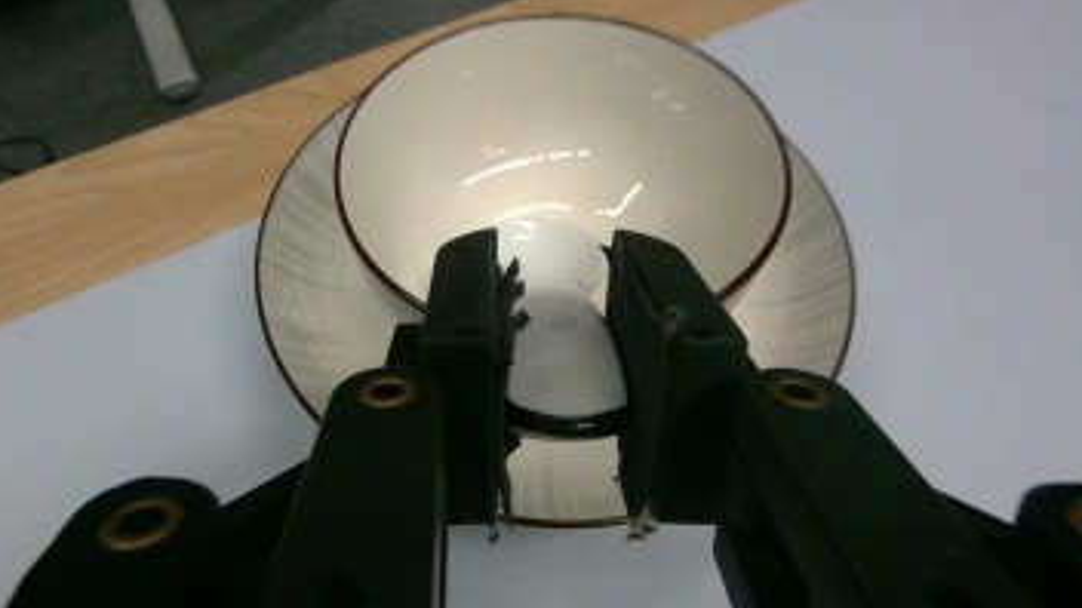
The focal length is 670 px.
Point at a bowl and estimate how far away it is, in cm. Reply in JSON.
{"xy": [560, 130], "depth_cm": 21.6}
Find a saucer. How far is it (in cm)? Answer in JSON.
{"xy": [330, 311], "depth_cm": 20.4}
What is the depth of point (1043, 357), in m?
0.214
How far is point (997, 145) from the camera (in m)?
0.269
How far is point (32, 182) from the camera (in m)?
0.292
